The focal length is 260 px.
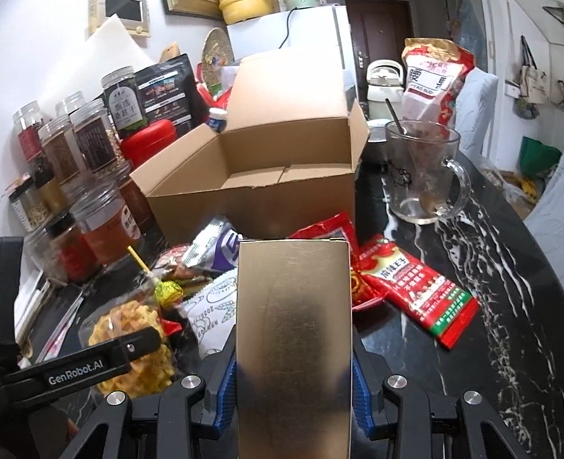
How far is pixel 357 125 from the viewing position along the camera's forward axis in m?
0.284

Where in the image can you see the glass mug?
(423, 176)

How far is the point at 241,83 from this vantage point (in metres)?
0.492

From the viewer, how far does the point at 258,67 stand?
49.8cm

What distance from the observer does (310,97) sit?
427mm

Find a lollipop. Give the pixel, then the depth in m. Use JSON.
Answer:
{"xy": [168, 290], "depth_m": 0.208}

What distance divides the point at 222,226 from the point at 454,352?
0.229 m

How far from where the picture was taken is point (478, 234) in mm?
248

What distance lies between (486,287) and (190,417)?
0.258 meters

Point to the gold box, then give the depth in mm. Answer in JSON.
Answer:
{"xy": [293, 354], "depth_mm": 89}

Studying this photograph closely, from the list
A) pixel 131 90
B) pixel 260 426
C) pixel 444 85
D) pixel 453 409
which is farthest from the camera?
pixel 131 90

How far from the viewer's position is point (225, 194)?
24.6 centimetres

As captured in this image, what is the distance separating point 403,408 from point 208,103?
0.547 m

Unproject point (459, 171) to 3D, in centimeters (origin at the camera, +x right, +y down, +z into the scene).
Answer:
(16.7, -6.1, 20.4)

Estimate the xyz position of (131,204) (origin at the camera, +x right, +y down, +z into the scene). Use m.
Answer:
(-0.237, -0.045, 0.365)

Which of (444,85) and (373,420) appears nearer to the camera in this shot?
(373,420)

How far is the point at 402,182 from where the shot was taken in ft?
0.848

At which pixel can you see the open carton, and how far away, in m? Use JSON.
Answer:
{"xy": [257, 171], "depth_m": 0.477}

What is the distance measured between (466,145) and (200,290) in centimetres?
67.7

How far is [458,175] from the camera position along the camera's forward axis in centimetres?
20.5

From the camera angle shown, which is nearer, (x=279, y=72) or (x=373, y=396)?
(x=373, y=396)
